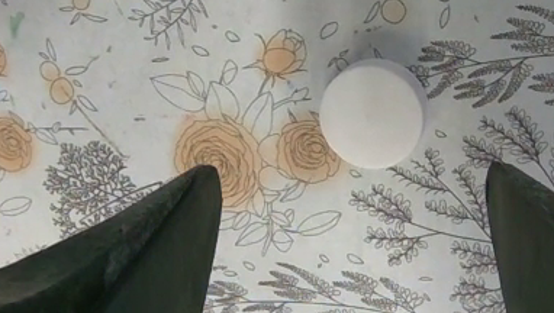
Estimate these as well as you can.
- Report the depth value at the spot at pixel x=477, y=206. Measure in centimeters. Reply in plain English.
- Maybe 23.2 cm.
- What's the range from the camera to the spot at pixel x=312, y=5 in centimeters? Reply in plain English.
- Maybe 23.2 cm.
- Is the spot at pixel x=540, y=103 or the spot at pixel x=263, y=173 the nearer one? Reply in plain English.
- Looks like the spot at pixel x=540, y=103.
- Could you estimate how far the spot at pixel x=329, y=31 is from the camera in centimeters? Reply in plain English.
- I'd estimate 23.3 cm.
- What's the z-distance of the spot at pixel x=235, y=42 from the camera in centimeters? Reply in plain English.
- Depth: 24.8 cm.
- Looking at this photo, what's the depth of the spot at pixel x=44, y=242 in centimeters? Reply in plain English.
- Roughly 31.5 cm from the viewpoint.
